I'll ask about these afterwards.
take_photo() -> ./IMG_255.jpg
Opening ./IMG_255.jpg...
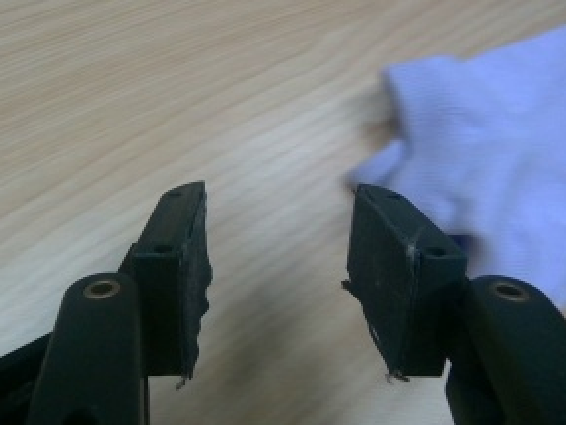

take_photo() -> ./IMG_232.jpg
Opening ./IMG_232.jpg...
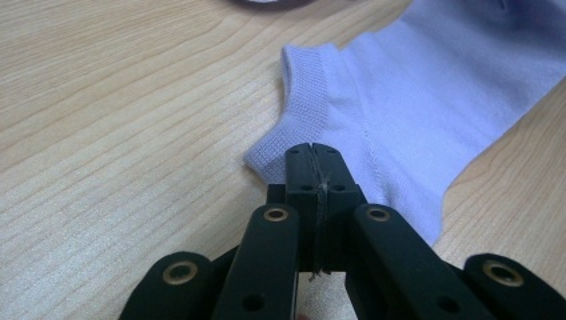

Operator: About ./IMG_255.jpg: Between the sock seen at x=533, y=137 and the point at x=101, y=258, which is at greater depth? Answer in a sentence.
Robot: The sock seen at x=533, y=137 is the more distant one.
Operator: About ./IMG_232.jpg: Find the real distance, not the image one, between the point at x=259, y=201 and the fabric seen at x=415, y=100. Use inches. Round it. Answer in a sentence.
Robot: I get 3 inches.
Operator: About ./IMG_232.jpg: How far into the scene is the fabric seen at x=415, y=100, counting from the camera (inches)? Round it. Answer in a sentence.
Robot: The camera is 5 inches from the fabric seen at x=415, y=100.
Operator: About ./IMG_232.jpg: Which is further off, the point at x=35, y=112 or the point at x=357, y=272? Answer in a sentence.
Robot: The more distant is the point at x=35, y=112.
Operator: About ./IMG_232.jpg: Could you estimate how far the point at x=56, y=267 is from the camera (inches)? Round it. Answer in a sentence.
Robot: I'd estimate 4 inches.
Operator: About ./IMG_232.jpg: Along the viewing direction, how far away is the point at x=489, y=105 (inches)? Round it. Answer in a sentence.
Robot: I'd say 5 inches.
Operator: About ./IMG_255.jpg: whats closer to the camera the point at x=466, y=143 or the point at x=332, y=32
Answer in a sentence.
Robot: The point at x=466, y=143 is closer to the camera.
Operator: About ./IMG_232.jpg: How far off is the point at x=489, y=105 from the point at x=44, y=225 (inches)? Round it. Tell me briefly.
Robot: Just about 7 inches.
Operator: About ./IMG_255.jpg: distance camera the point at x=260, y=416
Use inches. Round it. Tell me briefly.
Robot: 5 inches.
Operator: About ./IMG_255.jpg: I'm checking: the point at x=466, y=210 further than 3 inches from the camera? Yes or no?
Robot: Yes
